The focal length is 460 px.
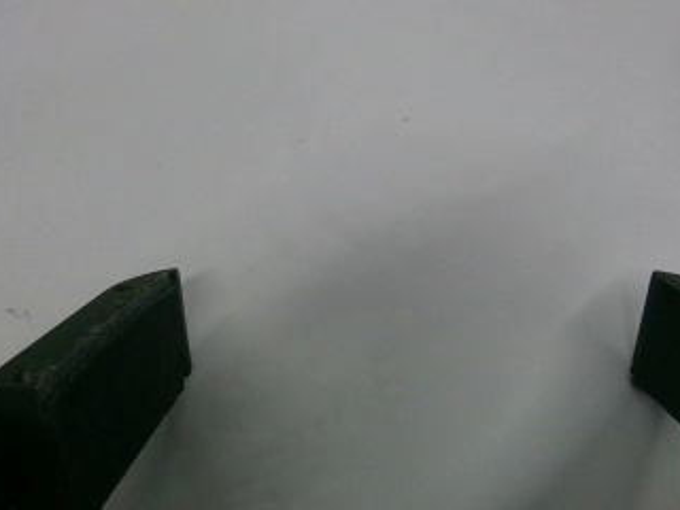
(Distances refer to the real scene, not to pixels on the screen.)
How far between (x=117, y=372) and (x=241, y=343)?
0.123 feet

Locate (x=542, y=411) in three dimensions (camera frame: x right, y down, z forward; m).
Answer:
(0.042, 0.032, 0.092)

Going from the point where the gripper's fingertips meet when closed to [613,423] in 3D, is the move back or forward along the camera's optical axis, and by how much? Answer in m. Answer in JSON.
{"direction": "back", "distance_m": 0.023}

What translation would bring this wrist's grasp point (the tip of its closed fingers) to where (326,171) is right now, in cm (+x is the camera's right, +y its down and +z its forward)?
(-2.1, -3.0, 0.9)

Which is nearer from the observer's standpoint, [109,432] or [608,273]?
[109,432]

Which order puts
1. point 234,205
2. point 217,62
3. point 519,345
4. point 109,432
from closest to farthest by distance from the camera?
1. point 109,432
2. point 519,345
3. point 234,205
4. point 217,62

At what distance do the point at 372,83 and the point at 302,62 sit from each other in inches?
0.90

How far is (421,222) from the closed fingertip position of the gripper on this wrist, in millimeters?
16

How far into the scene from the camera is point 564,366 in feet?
0.313

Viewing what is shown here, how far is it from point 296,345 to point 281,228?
0.030m

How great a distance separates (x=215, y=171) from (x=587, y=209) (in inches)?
3.78

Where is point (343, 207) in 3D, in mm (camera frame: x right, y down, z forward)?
(1, -12, 116)

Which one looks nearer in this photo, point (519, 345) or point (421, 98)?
point (519, 345)

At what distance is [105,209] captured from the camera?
4.77 inches

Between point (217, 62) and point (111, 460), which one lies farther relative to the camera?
point (217, 62)

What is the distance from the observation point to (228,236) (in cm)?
11.5

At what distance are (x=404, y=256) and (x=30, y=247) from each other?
92 millimetres

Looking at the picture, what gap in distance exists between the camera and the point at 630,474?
0.085 m

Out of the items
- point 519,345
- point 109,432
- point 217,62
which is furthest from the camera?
point 217,62

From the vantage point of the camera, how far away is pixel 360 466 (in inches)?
3.56

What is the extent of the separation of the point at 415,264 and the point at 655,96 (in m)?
0.088

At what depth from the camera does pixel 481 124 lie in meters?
0.125

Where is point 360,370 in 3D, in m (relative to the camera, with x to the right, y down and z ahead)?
(0.004, 0.025, 0.098)

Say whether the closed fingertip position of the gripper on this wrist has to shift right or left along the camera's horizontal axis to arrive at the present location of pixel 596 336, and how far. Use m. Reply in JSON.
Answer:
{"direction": "right", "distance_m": 0.039}

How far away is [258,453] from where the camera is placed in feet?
0.305

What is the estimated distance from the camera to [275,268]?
0.362 feet

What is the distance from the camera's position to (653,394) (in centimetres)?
8.3
